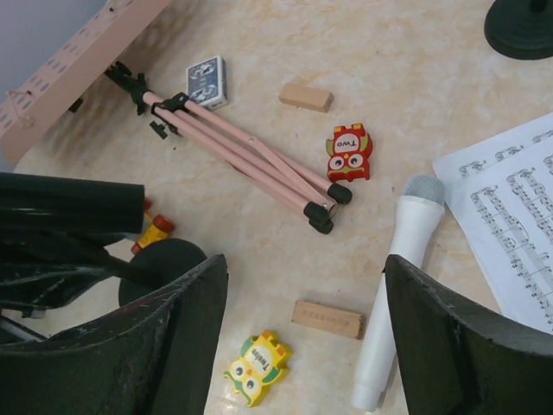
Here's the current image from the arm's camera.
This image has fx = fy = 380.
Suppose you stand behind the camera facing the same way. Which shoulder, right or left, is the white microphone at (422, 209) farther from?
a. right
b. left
b
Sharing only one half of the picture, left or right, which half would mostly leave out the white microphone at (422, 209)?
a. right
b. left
b
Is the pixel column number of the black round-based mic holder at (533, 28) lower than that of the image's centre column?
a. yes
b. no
b
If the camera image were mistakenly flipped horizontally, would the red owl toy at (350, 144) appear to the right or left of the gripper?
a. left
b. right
a
